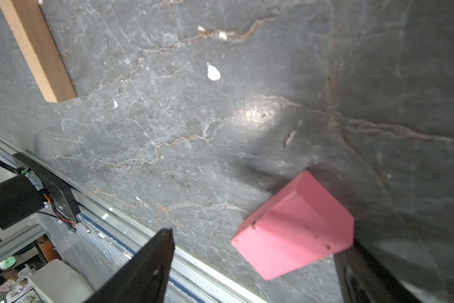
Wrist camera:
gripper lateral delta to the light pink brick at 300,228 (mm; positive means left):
-18
